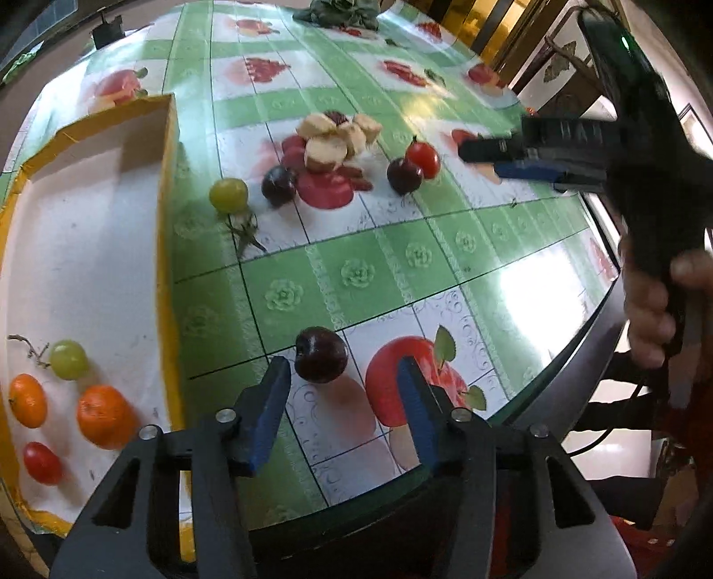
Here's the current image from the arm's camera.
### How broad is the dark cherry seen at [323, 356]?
approximately 2.6 cm

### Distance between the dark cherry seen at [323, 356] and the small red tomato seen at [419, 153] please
approximately 17.5 cm

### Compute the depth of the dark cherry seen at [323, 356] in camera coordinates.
approximately 13.1 cm

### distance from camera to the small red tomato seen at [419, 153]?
approximately 19.9 cm

